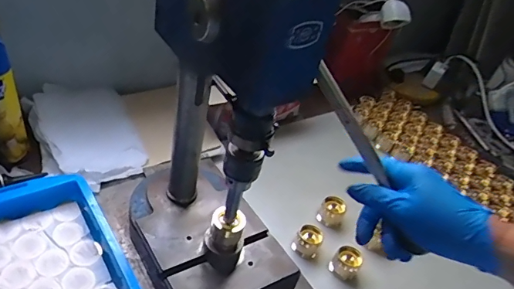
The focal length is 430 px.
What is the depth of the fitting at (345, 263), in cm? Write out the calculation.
Edge pixels: (356, 248), (338, 277)
True size ≈ 5.3 cm
Apparent size = √((356 − 338)² + (277 − 248)²) = 34 px
Depth = focal length × true size ÷ apparent size = 430 × 5.3 ÷ 34 = 67.0 cm
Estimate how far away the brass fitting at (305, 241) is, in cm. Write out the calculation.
Edge pixels: (315, 225), (300, 256)
True size ≈ 5.5 cm
Apparent size = √((315 − 300)² + (256 − 225)²) = 34 px
Depth = focal length × true size ÷ apparent size = 430 × 5.5 ÷ 34 = 69.6 cm
